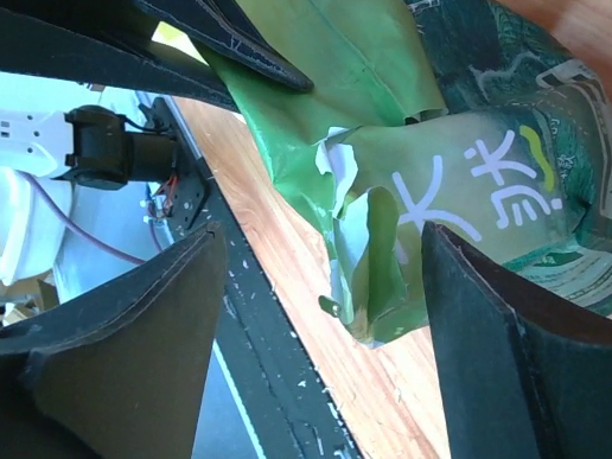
How far in the gripper's pointing direction does the green bag located at 452,129 lie beyond the fingertips, in cm? Roughly is fine. Number only.
Answer:
4
lateral delta fingertips to the green bag located at 452,129
(in cm) Roughly is fine.
Answer:
5 right
